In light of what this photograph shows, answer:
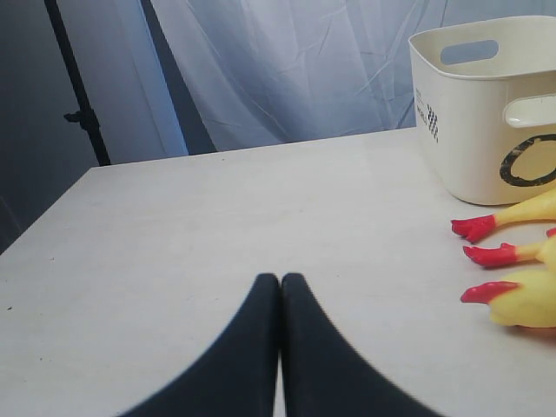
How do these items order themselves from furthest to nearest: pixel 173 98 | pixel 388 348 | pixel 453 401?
1. pixel 173 98
2. pixel 388 348
3. pixel 453 401

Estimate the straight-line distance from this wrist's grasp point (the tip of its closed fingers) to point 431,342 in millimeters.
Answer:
250

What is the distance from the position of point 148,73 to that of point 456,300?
34.78 inches

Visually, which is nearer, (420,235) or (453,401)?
(453,401)

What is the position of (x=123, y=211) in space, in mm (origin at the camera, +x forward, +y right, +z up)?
(591, -211, -31)

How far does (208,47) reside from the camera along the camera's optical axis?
868mm

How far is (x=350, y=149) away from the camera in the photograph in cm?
63.6

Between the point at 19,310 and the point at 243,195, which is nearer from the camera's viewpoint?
the point at 19,310

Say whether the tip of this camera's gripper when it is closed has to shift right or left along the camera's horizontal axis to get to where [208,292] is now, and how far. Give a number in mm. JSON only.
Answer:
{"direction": "left", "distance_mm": 69}

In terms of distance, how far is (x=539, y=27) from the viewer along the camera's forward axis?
1.770 ft

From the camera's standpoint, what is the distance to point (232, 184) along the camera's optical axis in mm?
605

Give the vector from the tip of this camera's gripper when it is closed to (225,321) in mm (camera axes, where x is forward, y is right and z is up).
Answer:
(261, -47, -85)

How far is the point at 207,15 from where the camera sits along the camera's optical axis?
826 mm

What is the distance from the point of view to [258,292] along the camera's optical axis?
103 millimetres

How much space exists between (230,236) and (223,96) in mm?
509

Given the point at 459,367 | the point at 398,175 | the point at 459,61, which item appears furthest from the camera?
the point at 459,61

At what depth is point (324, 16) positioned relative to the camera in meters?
0.753

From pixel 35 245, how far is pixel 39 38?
0.628m

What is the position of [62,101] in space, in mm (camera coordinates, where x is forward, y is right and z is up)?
(1034, -513, 211)

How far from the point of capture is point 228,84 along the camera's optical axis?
0.904 meters

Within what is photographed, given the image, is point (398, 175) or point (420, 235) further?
point (398, 175)

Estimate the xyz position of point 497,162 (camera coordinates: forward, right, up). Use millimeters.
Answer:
(422, 216, 26)

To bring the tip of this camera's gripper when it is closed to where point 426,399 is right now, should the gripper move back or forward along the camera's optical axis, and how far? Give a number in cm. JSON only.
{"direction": "forward", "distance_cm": 16.9}

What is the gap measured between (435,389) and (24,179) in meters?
1.218

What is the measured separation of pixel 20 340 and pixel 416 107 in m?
0.521

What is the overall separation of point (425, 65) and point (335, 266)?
24.2cm

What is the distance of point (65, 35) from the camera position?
2.451 ft
